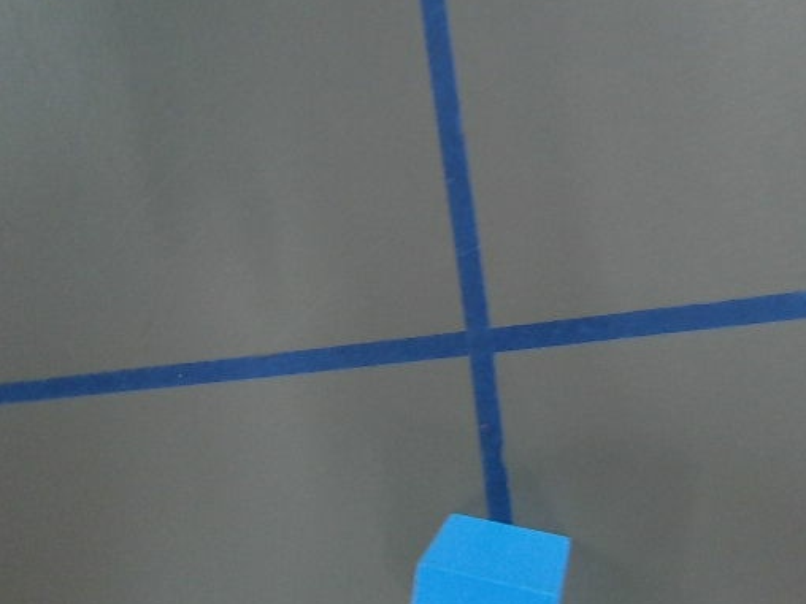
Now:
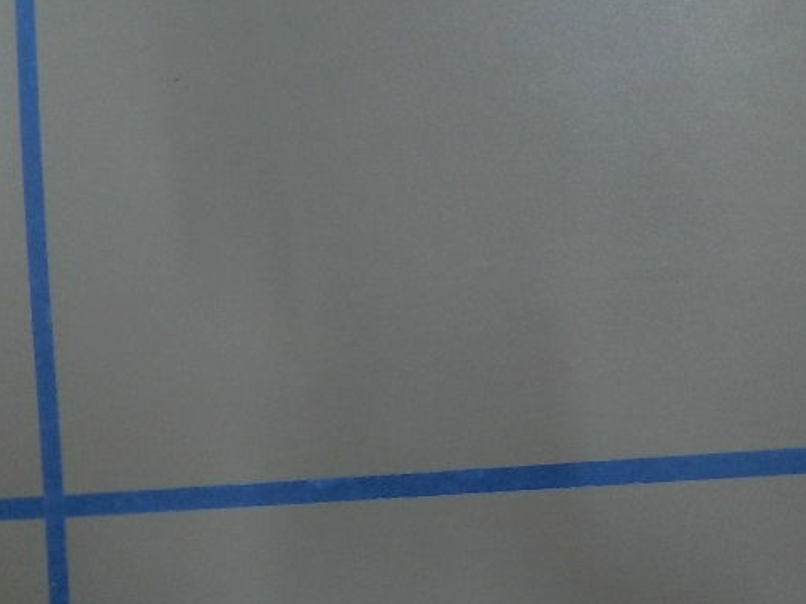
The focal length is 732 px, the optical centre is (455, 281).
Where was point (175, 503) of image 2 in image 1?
[624, 329]
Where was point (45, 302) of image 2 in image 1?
[446, 113]
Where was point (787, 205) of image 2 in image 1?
out of view
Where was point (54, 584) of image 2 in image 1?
[483, 425]
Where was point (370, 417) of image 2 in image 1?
out of view
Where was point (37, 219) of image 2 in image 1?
[428, 17]
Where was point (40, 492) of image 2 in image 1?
[464, 327]
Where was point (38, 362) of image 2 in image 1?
[444, 182]
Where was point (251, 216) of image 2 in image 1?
out of view
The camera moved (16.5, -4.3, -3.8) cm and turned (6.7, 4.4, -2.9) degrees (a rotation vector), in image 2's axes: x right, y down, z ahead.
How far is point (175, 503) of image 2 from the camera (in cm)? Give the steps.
Match in image 1: (624, 329)
Lens distortion: small
With the camera's turn undone = (624, 329) rotated by (-6.7, -4.4, 2.9) degrees = (563, 422)
Disparity in x = 563 - 175 = 388 px
Pixels from centre = 563 - 455 = 108 px
Depth = (focal length * move right - pixels from centre * move ahead) / disparity = (732 * 16.5 - 108 * (-3.8)) / 388 = (12078 - (-410.4)) / 388 = 12488.4 / 388 = 32.2 cm
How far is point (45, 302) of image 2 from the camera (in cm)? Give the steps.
Match in image 1: (446, 113)
Lens distortion: small
With the camera's turn undone = (446, 113) rotated by (-6.7, -4.4, 2.9) degrees = (397, 199)
Disparity in x = 397 - 45 = 352 px
Pixels from centre = 397 - 455 = -58 px
Depth = (focal length * move right - pixels from centre * move ahead) / disparity = (732 * 16.5 - (-58) * (-3.8)) / 352 = (12078 - 220.4) / 352 = 11857.6 / 352 = 33.7 cm
